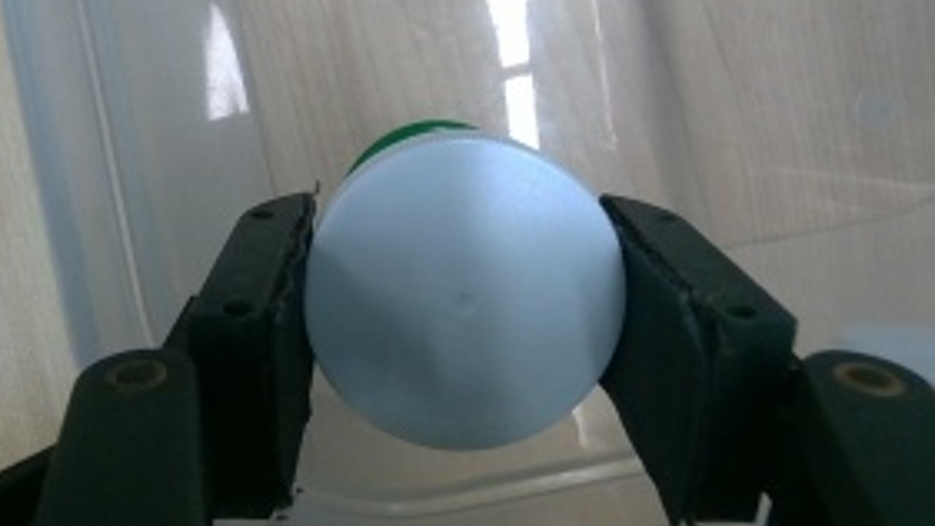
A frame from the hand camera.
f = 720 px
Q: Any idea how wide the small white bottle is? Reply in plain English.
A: I'd estimate 3.9 cm.
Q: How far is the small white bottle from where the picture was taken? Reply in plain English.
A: The small white bottle sits about 8.9 cm away.
